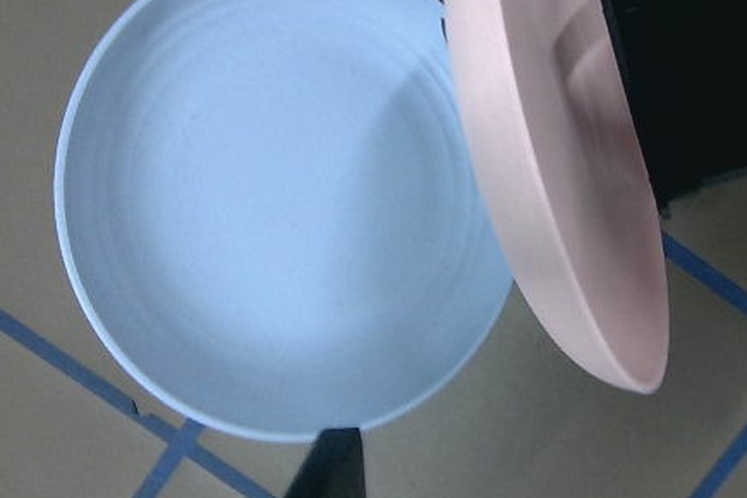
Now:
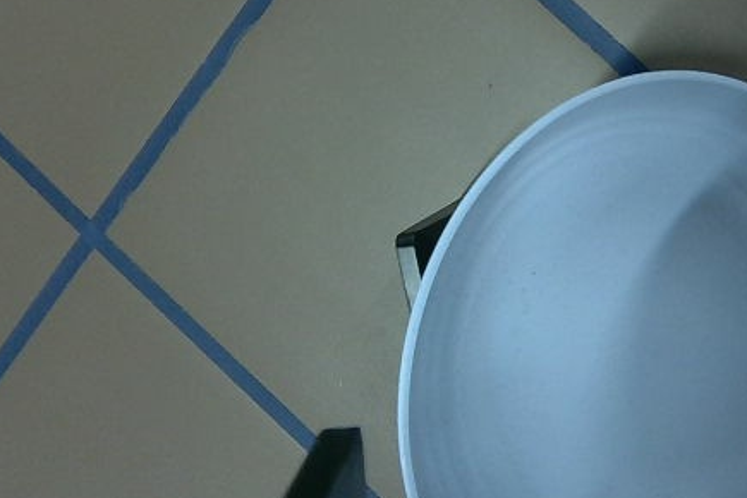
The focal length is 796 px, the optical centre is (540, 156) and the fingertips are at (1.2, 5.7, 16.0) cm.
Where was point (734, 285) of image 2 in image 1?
[387, 130]
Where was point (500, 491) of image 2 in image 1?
[178, 291]
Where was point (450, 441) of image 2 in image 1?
[122, 253]
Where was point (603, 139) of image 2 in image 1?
[250, 6]
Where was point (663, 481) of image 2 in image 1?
[336, 286]
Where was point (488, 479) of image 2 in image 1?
[165, 280]
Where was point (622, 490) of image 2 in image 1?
[295, 297]
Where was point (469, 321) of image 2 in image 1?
[138, 154]
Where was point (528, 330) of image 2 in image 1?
[192, 163]
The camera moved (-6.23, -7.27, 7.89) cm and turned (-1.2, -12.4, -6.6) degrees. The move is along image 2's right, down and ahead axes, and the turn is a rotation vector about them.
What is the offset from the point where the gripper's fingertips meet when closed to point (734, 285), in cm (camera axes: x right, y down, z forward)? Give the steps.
Match in image 1: (387, 130)
Lens distortion: small
Corrected for the turn = (387, 130) rotated by (1.2, 12.4, 6.6) degrees = (566, 107)
Parallax in y = 107 − 285 = -178 px
Pixels from centre = 107 − 156 = -49 px
Depth = (focal length × move down − pixels from centre × move ahead) / parallax = (796 × (-7.27) − (-49) × 7.89) / (-178) = (-5786.92 − (-386.61)) / (-178) = -5400.31 / (-178) = 30.3 cm
Right of the camera = (x − centre x) × depth / focal length = (734 − 540) × 30.3 / 796 = 7.4 cm
Down from the camera = (y − centre y) × depth / focal length = (285 − 156) × 30.3 / 796 = 4.9 cm
From the fingertips = (right, down, depth) − fingertips = (7.4, 4.9, 30.3) − (1.2, 5.7, 16.0) = (6.2, -0.8, 14.3) cm
Is that point where the fingertips would close? no
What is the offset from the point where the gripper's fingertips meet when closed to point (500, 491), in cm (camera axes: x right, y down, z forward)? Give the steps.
Match in image 1: (178, 291)
Lens distortion: small
Corrected for the turn = (178, 291) rotated by (1.2, 12.4, 6.6) degrees = (359, 235)
Parallax in y = 235 − 491 = -256 px
Pixels from centre = 235 − 156 = 79 px
Depth = (focal length × move down − pixels from centre × move ahead) / parallax = (796 × (-7.27) − 79 × 7.89) / (-256) = (-5786.92 − 623.31) / (-256) = -6410.23 / (-256) = 25.0 cm
Right of the camera = (x − centre x) × depth / focal length = (500 − 540) × 25.0 / 796 = -1.3 cm
Down from the camera = (y − centre y) × depth / focal length = (491 − 156) × 25.0 / 796 = 10.5 cm
From the fingertips = (right, down, depth) − fingertips = (-1.3, 10.5, 25.0) − (1.2, 5.7, 16.0) = (-2.5, 4.8, 9.0) cm
Is that point where the fingertips would close? no
